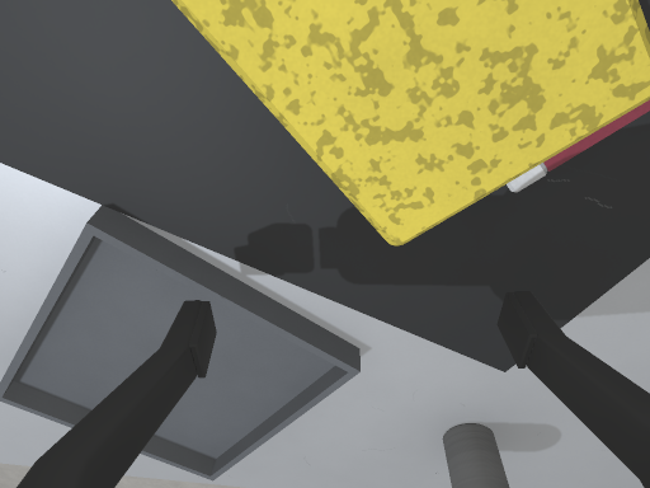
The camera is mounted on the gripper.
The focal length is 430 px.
Of the spot at (616,195) and the tray seen at (133,324), nearest the camera position is the spot at (616,195).
Seen from the camera, the spot at (612,346) lies at a depth of 0.162 m.
Looking at the spot at (56,294) and the spot at (205,420), the one further back is the spot at (205,420).
The camera's distance to the spot at (466,12) comes out to 0.069 m.
